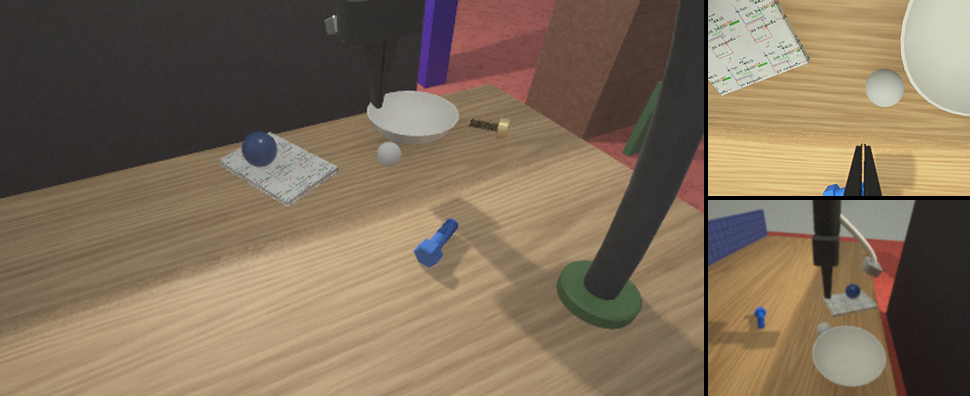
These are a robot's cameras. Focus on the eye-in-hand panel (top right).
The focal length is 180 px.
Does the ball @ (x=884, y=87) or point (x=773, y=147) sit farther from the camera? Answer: I'd go with point (x=773, y=147).
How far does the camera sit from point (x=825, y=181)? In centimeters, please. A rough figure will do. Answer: Somewhere near 34 centimeters.
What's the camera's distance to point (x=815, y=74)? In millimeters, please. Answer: It's roughly 229 millimeters from the lens.
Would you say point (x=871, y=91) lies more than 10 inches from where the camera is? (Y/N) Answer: N
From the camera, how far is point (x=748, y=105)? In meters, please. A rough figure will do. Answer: About 0.27 meters from the camera.
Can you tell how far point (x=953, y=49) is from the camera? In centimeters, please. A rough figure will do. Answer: Roughly 18 centimeters.
